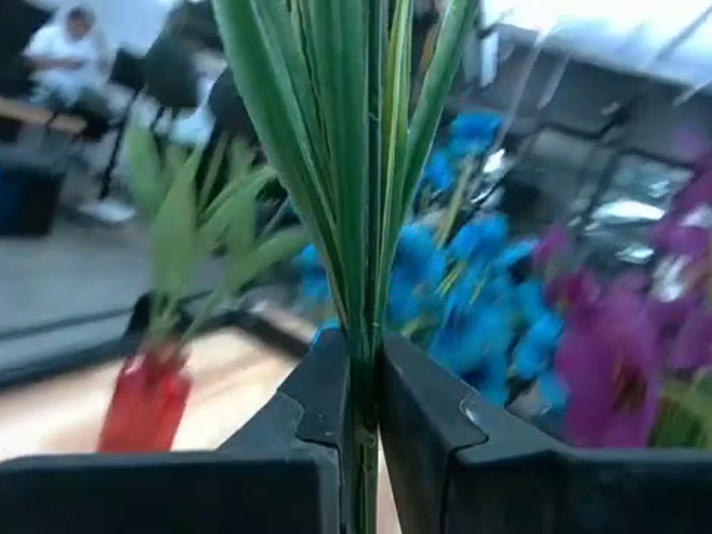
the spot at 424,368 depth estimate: 85 millimeters
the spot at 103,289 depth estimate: 2971 millimeters
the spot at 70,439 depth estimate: 396 millimeters
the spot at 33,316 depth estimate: 2289 millimeters
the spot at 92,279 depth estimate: 3060 millimeters
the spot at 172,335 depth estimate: 333 millimeters
